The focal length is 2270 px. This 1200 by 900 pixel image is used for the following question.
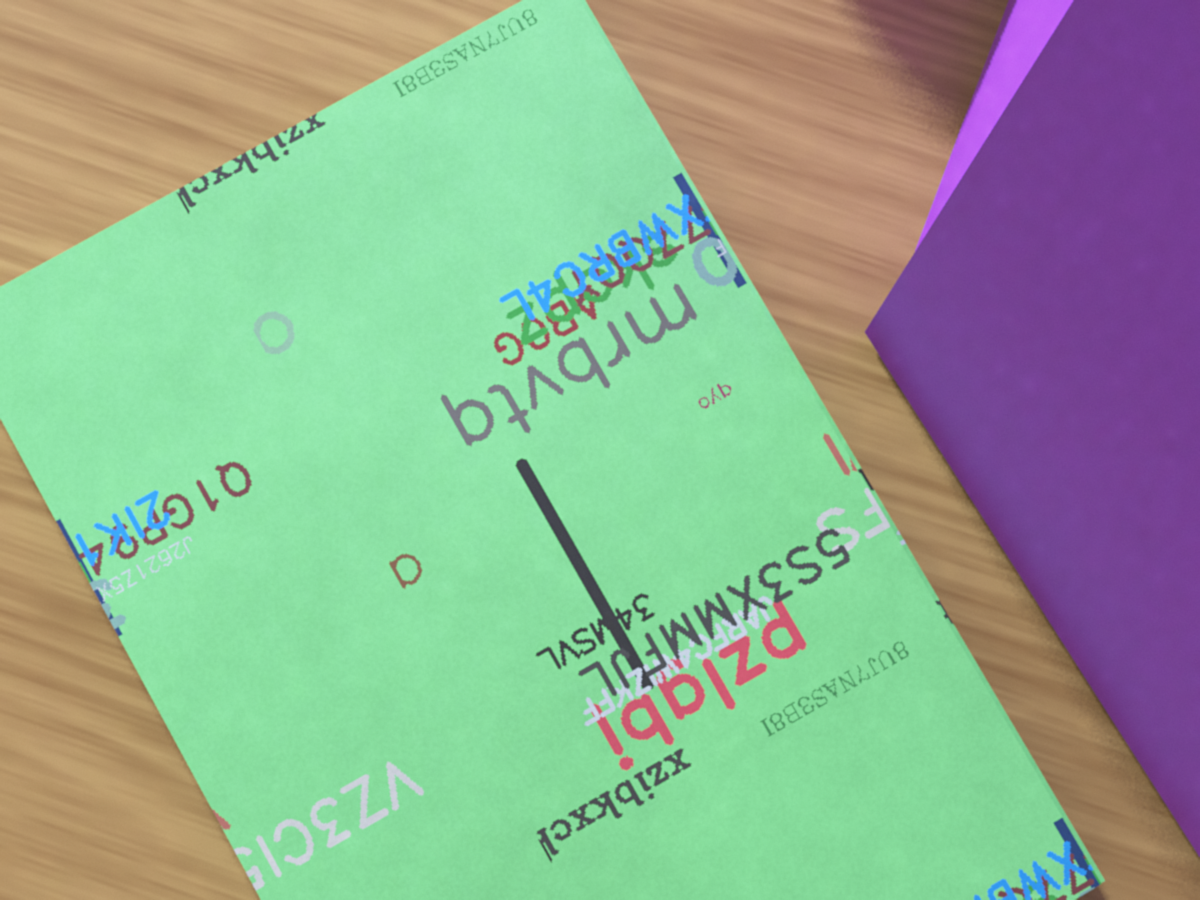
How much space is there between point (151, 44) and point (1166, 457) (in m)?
0.231

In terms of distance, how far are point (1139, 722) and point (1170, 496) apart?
0.341 ft

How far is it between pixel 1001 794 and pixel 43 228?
212mm

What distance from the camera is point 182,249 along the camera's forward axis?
42.9 cm

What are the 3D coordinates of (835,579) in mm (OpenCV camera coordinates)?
(44, 24, 421)

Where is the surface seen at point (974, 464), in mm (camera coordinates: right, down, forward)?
(68, 3, 412)

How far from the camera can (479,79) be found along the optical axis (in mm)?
433

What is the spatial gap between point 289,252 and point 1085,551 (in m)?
0.159

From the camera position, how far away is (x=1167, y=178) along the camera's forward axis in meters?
0.248

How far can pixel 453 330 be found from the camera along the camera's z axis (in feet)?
1.400

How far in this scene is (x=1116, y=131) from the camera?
0.255 metres

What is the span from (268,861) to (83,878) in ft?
0.125

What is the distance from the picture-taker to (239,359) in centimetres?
42.6

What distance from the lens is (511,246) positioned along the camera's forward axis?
0.429 meters

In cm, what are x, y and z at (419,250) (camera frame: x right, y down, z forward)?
(-3.4, -3.8, 42.9)

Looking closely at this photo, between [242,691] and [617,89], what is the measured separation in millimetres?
134

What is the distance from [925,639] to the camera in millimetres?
419

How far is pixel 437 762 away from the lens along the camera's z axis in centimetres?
41.6
